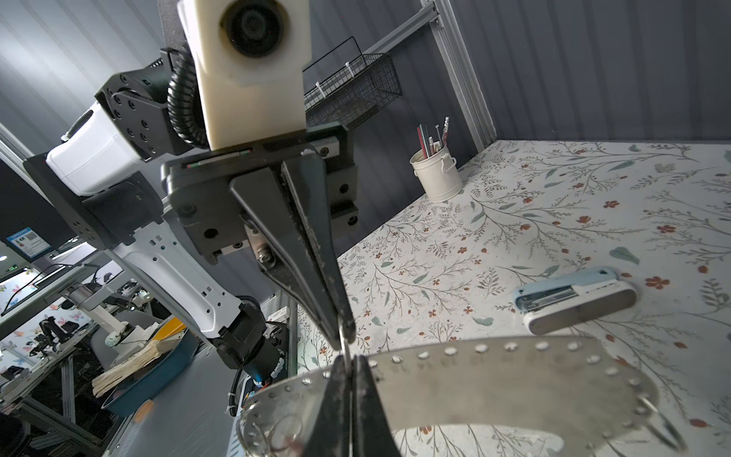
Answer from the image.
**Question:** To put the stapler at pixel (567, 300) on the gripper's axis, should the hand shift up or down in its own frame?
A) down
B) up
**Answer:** A) down

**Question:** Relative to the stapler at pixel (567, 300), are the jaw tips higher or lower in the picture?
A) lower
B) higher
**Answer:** A) lower

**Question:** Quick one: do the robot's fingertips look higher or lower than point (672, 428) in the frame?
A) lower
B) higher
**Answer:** B) higher

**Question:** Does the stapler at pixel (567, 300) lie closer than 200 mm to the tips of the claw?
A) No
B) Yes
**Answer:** A) No

